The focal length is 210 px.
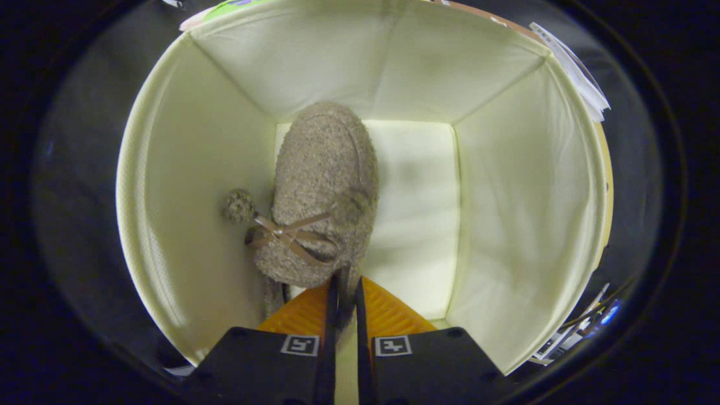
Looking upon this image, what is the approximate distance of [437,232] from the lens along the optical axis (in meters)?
0.20

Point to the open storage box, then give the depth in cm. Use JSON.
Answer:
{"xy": [191, 184], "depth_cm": 8.1}

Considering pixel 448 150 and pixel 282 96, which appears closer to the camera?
pixel 282 96

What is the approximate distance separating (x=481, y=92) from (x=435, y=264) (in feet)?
0.62

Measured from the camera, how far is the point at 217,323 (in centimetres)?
8.4

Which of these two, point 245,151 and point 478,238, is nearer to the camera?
point 245,151

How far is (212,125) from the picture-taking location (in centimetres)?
9.2

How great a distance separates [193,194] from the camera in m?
0.08

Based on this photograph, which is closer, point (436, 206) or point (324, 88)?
point (324, 88)

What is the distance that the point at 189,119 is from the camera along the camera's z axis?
7.2cm

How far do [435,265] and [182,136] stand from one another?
9.33 inches

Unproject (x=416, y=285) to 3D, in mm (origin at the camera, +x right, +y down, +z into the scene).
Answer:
(60, 100, 204)

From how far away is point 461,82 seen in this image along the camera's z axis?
0.11m

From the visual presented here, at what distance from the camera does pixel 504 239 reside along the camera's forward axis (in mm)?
133

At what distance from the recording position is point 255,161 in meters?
0.15

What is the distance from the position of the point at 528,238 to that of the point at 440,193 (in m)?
0.11

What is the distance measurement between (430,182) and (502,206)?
8.0 cm

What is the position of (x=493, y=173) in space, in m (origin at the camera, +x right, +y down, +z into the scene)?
(0.107, -0.026, 0.146)
